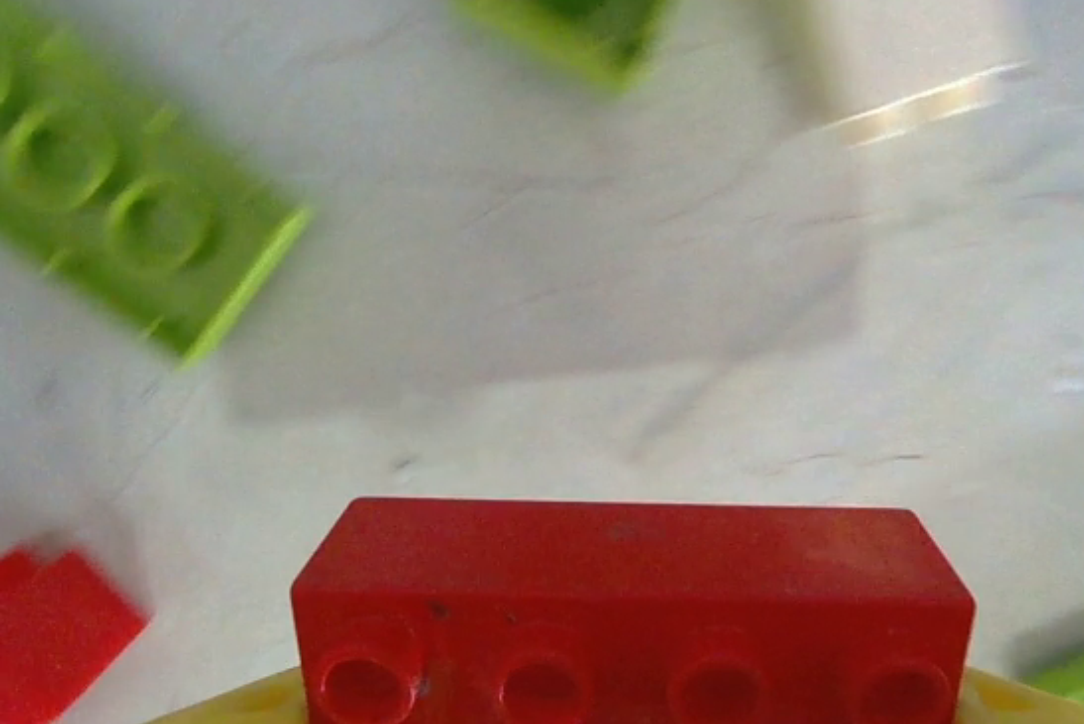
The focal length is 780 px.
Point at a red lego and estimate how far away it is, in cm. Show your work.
Location: (551, 681)
Edge pixels: (304, 676), (956, 690)
Apparent size = √((956 - 304)² + (690 - 676)²) = 652 px
Real size ≈ 6.1 cm
Depth = focal length × real size / apparent size = 780 × 6.1 / 652 = 7.3 cm
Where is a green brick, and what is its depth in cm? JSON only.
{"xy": [583, 2], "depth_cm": 11.2}
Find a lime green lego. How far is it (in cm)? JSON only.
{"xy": [125, 205], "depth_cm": 11.7}
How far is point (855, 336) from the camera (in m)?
0.152
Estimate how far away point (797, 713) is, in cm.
7.6
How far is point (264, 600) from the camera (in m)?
0.145
